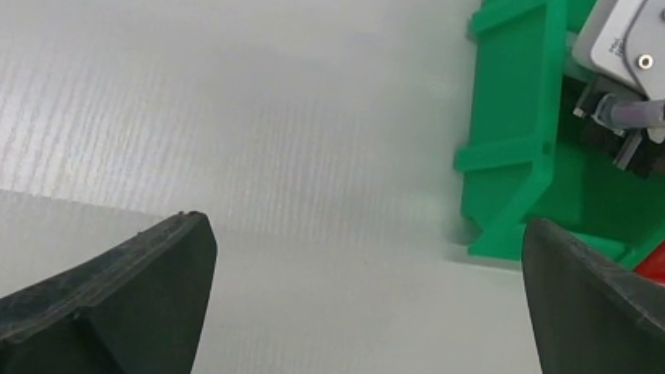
What's the approach-axis offset to the green bin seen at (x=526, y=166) from the fingertips? Answer in cm. Just the number. 11.8
Is the green bin left or right of the gripper, and by how much? Answer in cm. 7.6 to the right
